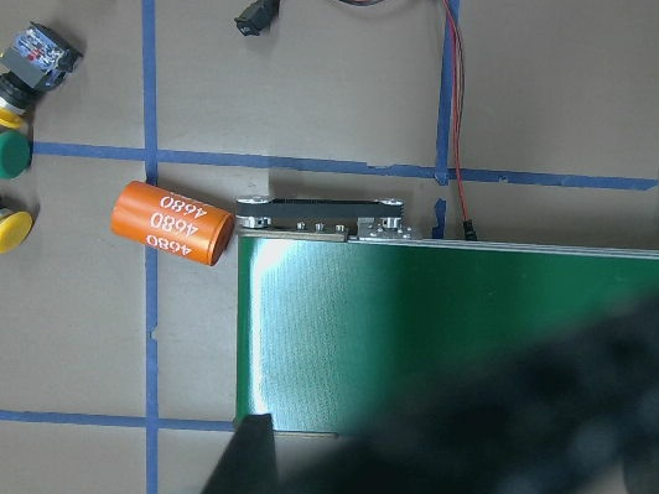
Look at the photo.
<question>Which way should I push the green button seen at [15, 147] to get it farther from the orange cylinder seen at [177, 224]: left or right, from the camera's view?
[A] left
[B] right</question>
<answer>[A] left</answer>
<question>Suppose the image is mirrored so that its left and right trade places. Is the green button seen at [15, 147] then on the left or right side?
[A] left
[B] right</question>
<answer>[B] right</answer>
